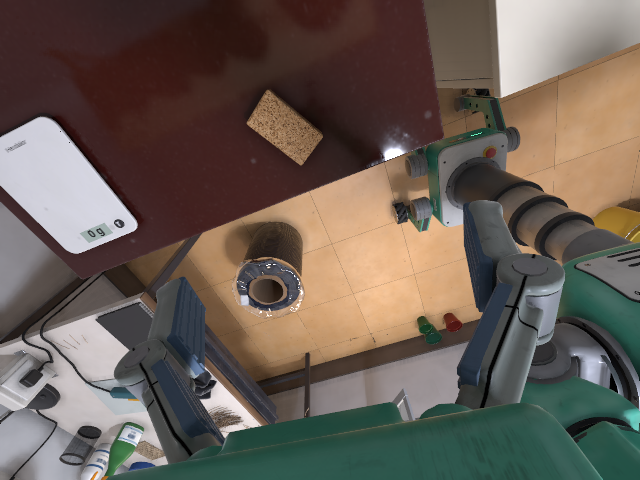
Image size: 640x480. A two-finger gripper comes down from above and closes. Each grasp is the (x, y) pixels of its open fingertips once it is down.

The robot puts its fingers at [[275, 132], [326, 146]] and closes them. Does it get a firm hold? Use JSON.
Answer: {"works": false, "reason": "finger_hits_object"}

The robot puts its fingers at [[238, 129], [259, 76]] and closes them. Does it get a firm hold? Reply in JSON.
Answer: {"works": false, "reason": "slips"}

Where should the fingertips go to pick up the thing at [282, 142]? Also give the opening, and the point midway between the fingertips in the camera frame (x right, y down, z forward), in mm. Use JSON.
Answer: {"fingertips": [[272, 148], [301, 105]], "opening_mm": 85, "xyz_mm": [-56, -189, 455]}

